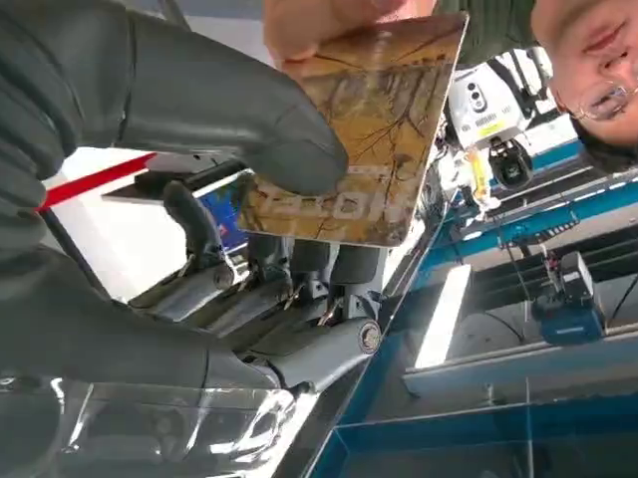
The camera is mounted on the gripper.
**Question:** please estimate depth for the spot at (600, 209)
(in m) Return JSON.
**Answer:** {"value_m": 4.21}

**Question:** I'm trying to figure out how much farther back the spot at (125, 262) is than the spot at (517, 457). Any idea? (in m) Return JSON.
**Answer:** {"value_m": 1.22}

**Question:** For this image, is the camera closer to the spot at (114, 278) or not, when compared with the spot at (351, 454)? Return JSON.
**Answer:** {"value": false}

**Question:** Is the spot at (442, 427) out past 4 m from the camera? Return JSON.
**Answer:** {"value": false}

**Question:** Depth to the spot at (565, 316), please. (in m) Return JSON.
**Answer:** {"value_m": 1.94}

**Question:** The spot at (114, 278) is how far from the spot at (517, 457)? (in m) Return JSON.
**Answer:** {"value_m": 3.00}

